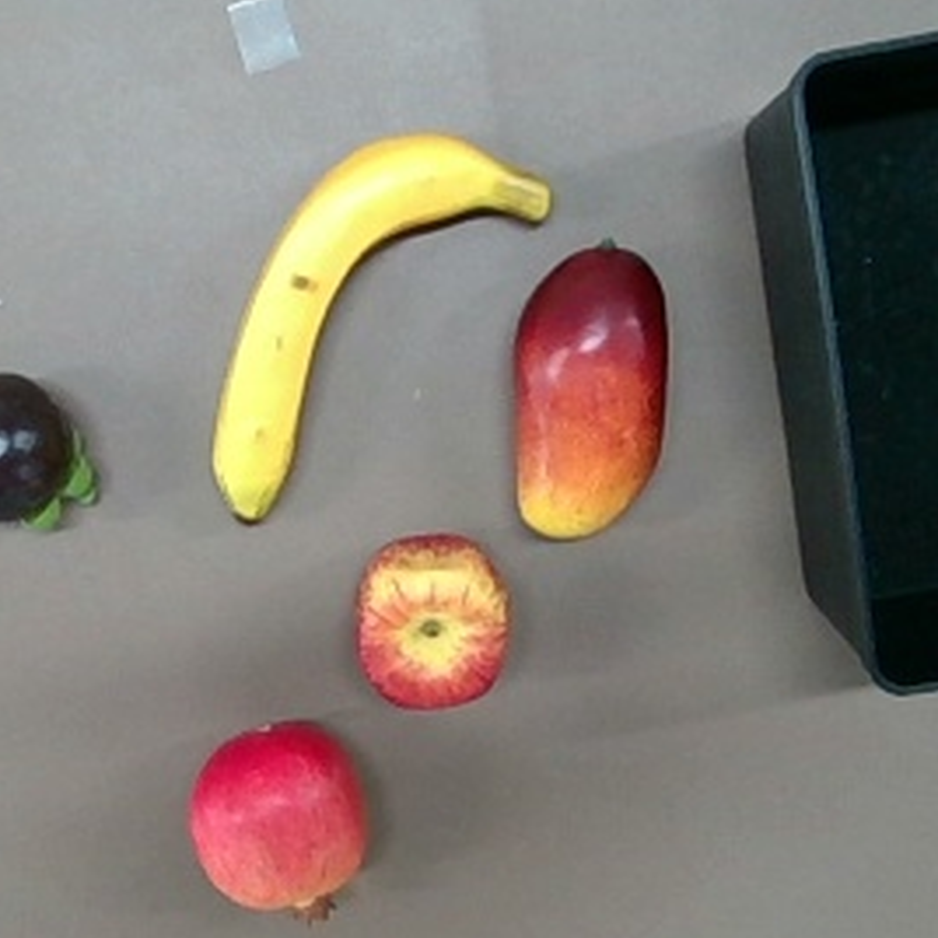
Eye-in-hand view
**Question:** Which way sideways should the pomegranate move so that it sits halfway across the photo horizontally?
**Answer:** right

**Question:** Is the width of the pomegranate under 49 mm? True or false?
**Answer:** False

